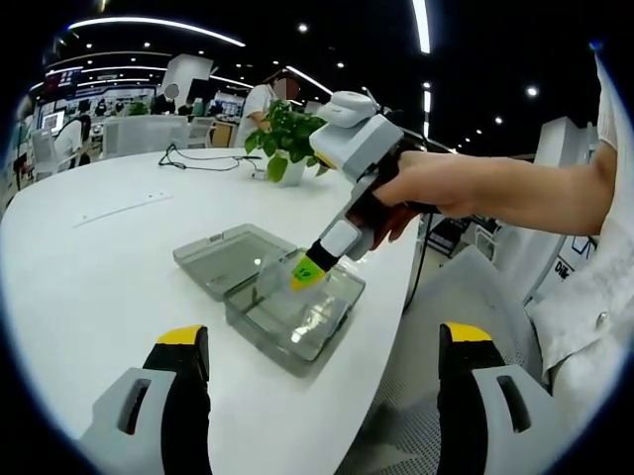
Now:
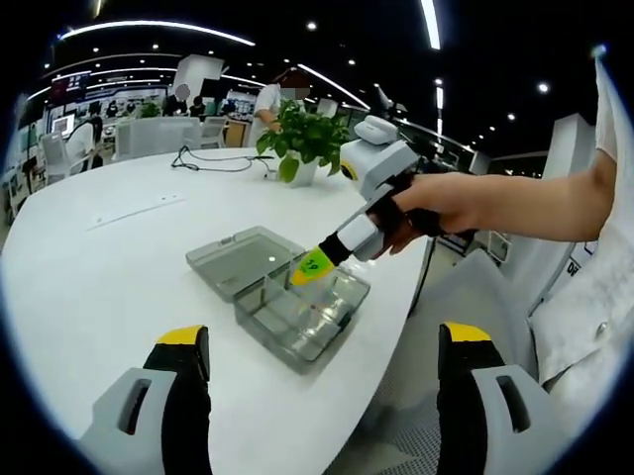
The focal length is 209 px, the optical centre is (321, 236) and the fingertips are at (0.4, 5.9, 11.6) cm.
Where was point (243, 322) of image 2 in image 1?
[234, 321]
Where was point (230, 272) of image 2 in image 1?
[219, 270]
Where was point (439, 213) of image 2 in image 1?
[431, 204]
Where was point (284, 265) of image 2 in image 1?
[276, 263]
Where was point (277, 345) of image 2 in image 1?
[273, 345]
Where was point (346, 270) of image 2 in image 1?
[339, 268]
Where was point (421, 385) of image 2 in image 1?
[419, 384]
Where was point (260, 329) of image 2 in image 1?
[253, 328]
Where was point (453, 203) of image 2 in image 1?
[447, 191]
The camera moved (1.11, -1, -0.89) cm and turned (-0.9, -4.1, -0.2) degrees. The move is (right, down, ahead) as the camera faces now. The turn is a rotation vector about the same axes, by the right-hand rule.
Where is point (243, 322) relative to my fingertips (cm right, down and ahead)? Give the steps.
In image 1: (234, 321)
Lens distortion: too large to triangulate
Estimated depth ≈ 22.1 cm
Right of the camera ≈ -9.3 cm
Down from the camera ≈ 10.2 cm
From the fingertips = (right, down, depth) - fingertips = (-9.3, 10.2, 22.1) - (0.4, 5.9, 11.6) = (-9.7, 4.3, 10.5) cm
Between the fingers? no
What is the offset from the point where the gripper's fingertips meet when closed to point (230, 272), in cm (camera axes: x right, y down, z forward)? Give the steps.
In image 1: (219, 270)
Lens distortion: small
Without the rotation = (219, 270) rotated by (0.9, 4.1, 0.2) degrees = (237, 265)
Parallax in x = 237 - 230 = 7 px, too small to triangulate
Estimated depth ≈ 26.9 cm
Right of the camera ≈ -12.8 cm
Down from the camera ≈ 5.1 cm
From the fingertips = (right, down, depth) - fingertips = (-12.8, 5.1, 26.9) - (0.4, 5.9, 11.6) = (-13.2, -0.8, 15.3) cm
Between the fingers? no
